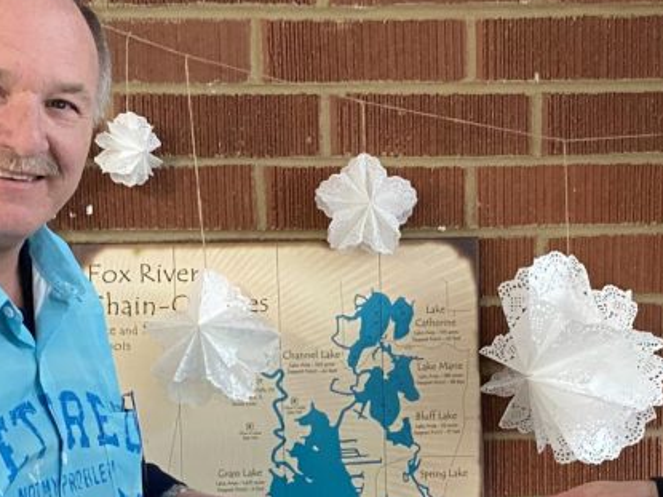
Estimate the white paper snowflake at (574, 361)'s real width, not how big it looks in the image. Probably around 0.19 m.
